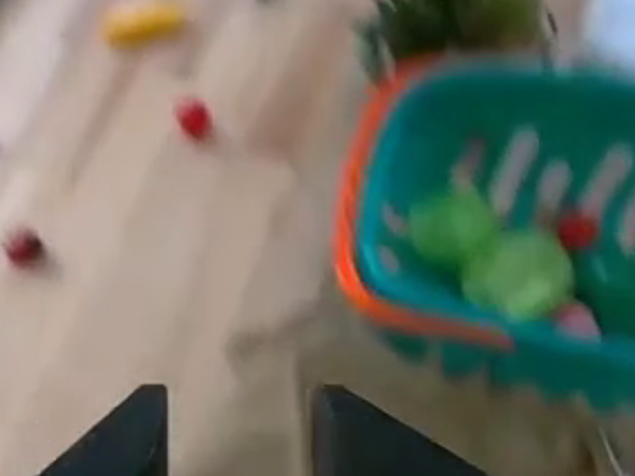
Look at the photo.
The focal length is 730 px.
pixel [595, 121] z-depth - 0.438 meters.
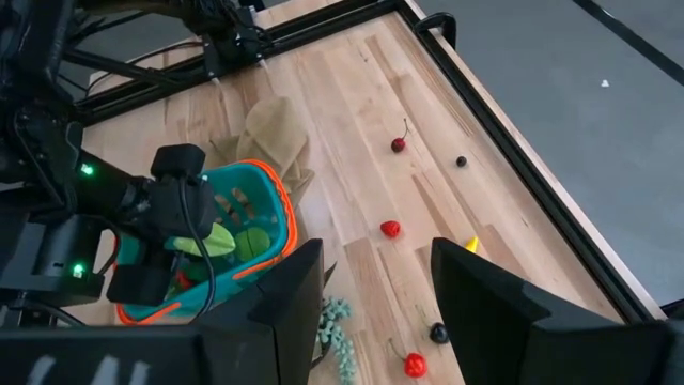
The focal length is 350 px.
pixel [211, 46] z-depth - 0.742 meters.
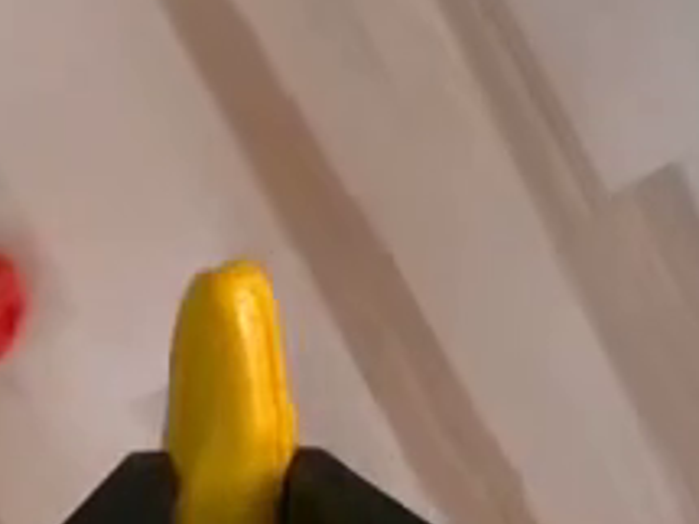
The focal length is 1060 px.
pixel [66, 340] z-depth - 0.209 meters.
